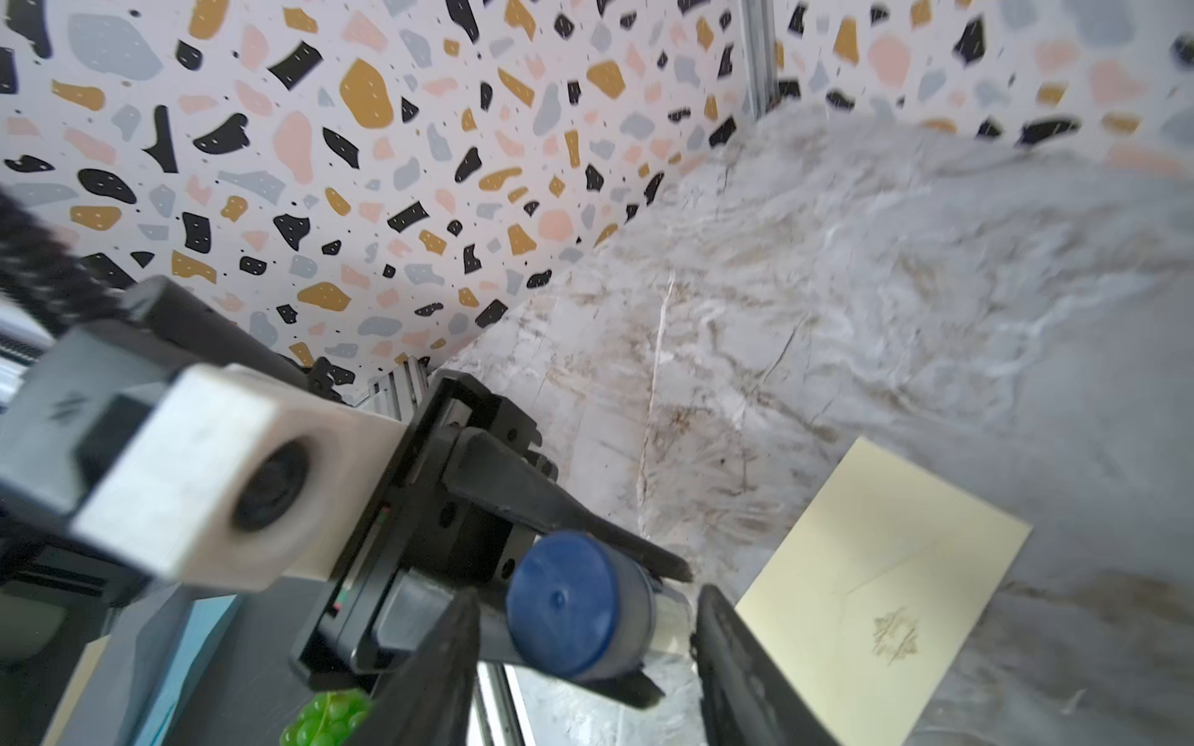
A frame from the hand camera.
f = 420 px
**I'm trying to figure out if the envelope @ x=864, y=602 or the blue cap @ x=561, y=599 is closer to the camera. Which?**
The nearer one is the blue cap.

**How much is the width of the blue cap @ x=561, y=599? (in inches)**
roughly 0.9 inches

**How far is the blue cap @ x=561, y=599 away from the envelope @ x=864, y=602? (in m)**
I'd say 0.306 meters.

